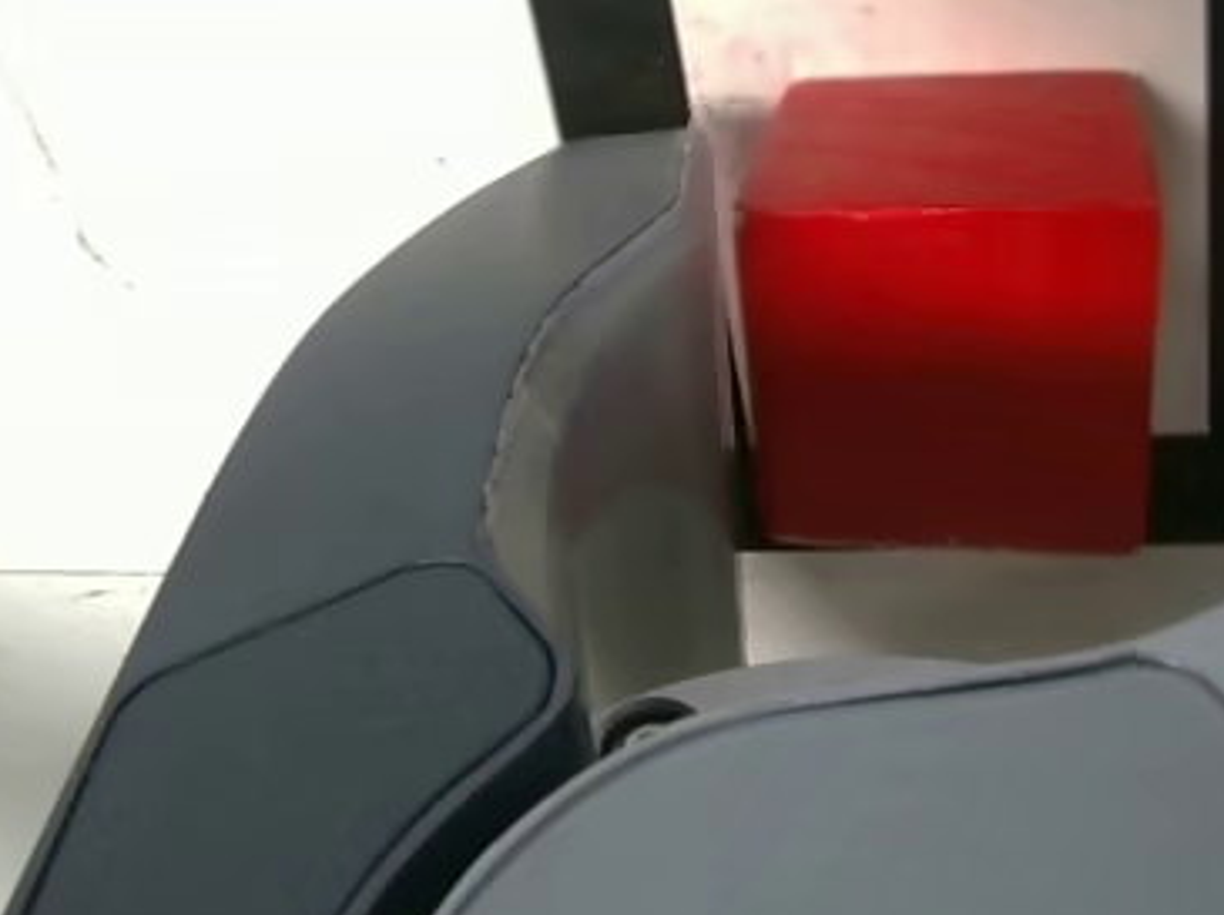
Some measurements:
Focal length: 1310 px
How broad is the small matte red cube?
Roughly 3.9 centimetres
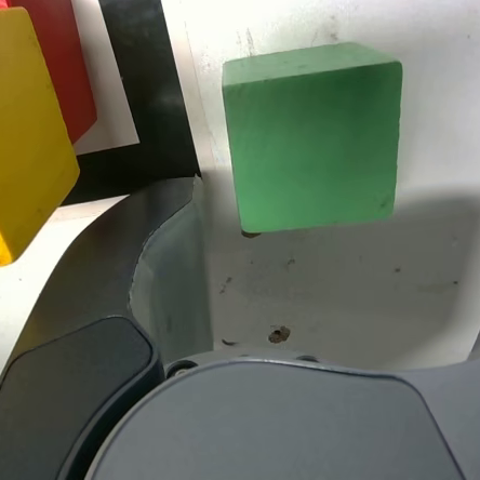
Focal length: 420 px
How broad is the green cube?
Roughly 4.0 centimetres
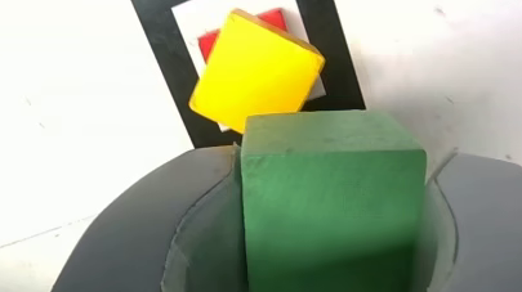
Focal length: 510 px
How broad is the yellow block?
Roughly 4.1 centimetres
